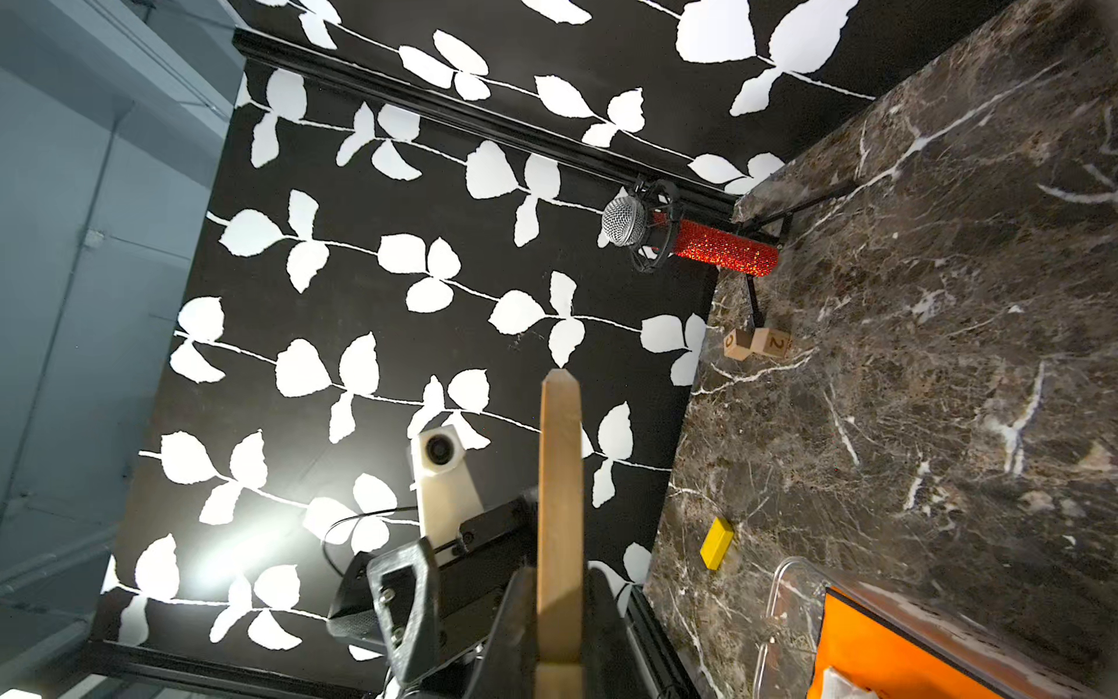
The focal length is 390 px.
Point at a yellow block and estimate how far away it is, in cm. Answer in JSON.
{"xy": [720, 535], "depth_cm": 51.6}
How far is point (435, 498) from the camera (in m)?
0.293
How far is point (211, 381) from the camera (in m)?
0.696
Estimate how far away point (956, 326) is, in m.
0.308
